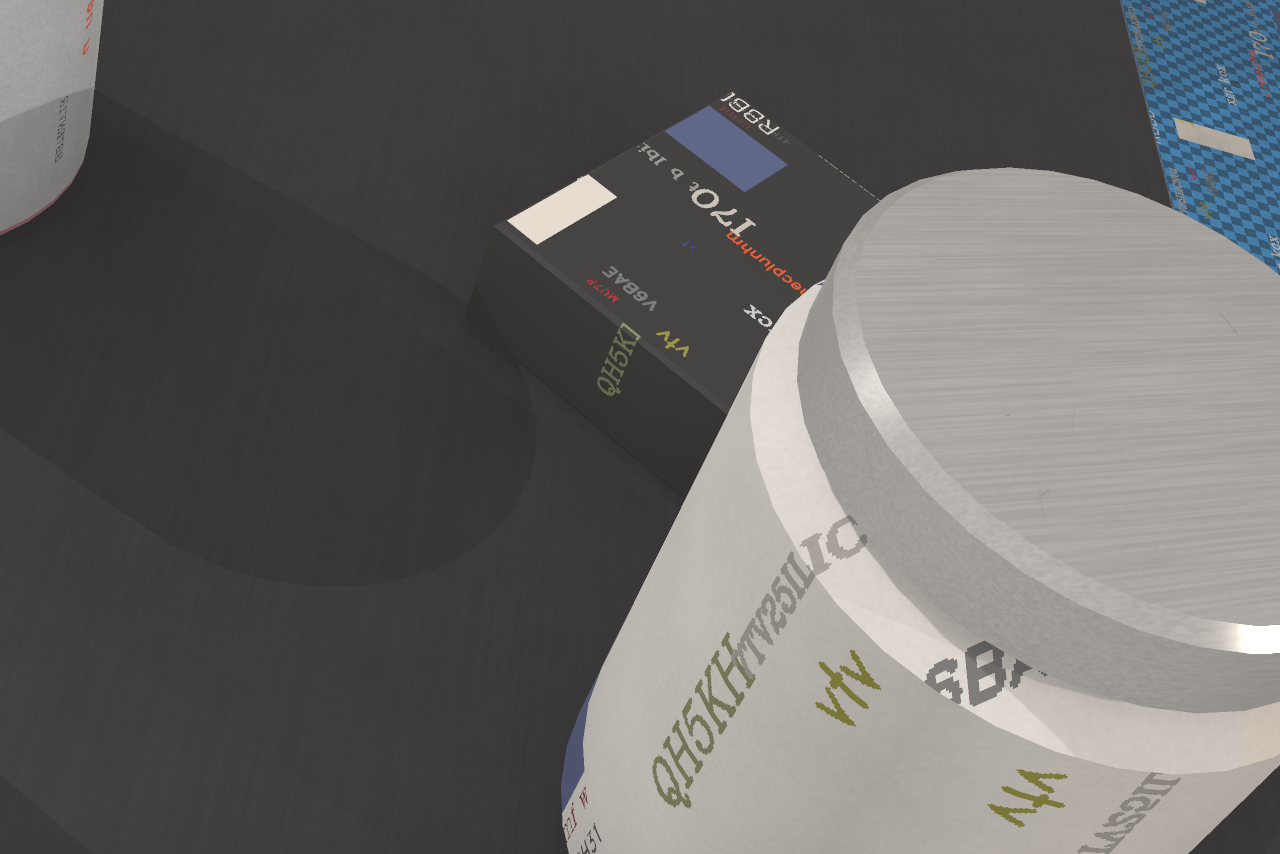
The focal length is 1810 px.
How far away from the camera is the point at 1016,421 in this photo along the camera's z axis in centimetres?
19.3

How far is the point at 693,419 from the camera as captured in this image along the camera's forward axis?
1.025 feet

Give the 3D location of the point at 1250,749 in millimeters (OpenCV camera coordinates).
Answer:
(66, 35, 198)

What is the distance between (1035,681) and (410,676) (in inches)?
4.71

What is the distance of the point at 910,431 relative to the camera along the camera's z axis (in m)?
0.187

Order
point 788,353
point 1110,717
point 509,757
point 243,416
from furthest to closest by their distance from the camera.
1. point 243,416
2. point 509,757
3. point 788,353
4. point 1110,717

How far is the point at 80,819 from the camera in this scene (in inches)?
9.81

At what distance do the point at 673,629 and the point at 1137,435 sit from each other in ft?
0.208

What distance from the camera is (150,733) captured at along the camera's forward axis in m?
0.261

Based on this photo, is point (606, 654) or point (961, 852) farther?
point (606, 654)

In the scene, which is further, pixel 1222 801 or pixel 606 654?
pixel 606 654

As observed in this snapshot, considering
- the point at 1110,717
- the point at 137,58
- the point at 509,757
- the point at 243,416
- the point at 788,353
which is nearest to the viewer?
the point at 1110,717

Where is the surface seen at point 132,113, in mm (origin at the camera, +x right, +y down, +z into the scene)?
(-97, -60, 348)

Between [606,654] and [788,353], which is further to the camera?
[606,654]

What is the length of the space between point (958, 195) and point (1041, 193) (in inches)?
0.49

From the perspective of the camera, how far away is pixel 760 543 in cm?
20.5

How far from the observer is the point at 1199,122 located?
2.374m

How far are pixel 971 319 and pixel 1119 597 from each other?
0.038 m

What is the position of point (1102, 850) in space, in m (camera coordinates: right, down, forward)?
(0.052, 0.048, 0.205)

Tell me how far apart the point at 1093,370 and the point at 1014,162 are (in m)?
0.235

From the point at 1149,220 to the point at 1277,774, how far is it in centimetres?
13.9

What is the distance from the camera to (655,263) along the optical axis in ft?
1.071

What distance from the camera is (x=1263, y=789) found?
319 millimetres
